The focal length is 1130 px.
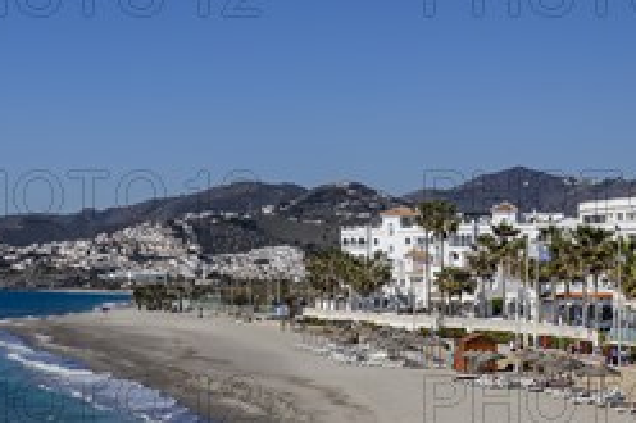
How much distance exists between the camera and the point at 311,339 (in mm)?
72821

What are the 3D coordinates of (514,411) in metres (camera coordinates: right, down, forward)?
(5.85, 6.07, 34.92)

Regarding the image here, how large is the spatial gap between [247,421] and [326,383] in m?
9.54

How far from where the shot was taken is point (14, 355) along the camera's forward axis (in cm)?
6977

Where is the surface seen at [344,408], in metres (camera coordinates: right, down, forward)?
(0.87, 6.57, 37.61)

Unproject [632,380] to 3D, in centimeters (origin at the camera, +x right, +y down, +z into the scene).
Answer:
(967, 531, 3657)

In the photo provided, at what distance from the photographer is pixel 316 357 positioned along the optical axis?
60.0 meters

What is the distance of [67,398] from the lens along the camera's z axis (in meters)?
44.0

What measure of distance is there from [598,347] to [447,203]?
3200 centimetres

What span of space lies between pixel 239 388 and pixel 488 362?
9.92 m

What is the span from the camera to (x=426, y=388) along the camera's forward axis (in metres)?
42.3

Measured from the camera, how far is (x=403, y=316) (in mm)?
75430

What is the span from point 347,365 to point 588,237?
502 inches

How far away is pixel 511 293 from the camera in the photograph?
80.1m

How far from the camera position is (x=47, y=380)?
52121 millimetres

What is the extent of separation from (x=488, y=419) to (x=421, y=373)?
16.1m

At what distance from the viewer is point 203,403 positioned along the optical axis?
42.7 metres

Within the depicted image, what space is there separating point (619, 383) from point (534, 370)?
3.83 meters
